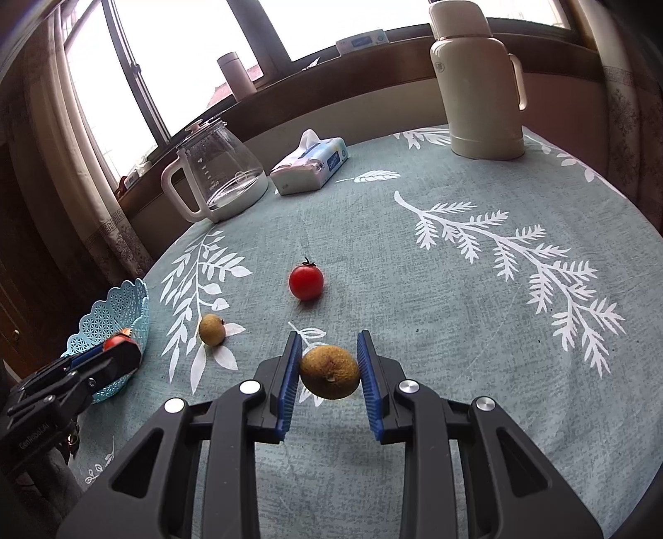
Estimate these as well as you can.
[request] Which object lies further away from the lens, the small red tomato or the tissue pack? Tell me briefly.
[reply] the tissue pack
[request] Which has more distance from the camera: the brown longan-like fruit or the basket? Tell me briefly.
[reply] Farther: the basket
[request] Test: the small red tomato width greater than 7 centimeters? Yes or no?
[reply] no
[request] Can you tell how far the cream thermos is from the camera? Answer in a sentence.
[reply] I'd say 21.5 centimeters.
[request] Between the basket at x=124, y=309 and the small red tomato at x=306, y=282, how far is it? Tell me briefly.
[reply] Roughly 32.3 centimeters in a straight line.
